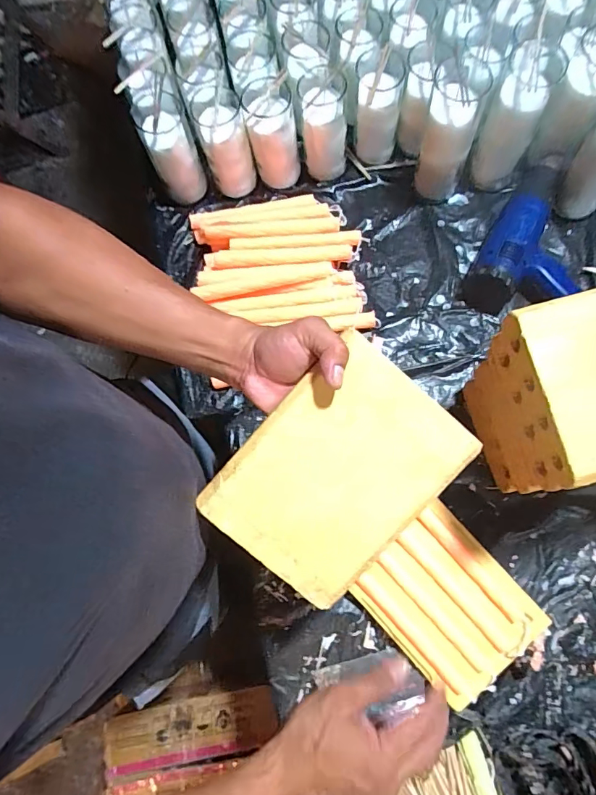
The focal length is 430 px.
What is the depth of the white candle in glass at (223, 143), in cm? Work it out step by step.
Opposite edges: (211, 90), (248, 195)
Actual size ≈ 16.3 cm
Size in pixels = √((248 - 211)² + (195 - 90)²) = 111 px
Depth = focal length · actual size / size in pixels = 430 · 16.3 / 111 = 63.1 cm
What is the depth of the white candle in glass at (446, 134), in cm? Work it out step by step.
Opposite edges: (459, 83), (432, 201)
Actual size ≈ 17.3 cm
Size in pixels = √((459 - 432)² + (201 - 83)²) = 121 px
Depth = focal length · actual size / size in pixels = 430 · 17.3 / 121 = 61.5 cm
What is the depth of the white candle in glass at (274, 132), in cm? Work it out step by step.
Opposite edges: (258, 74), (281, 190)
Actual size ≈ 17.4 cm
Size in pixels = √((281 - 258)² + (190 - 74)²) = 118 px
Depth = focal length · actual size / size in pixels = 430 · 17.4 / 118 = 63.4 cm
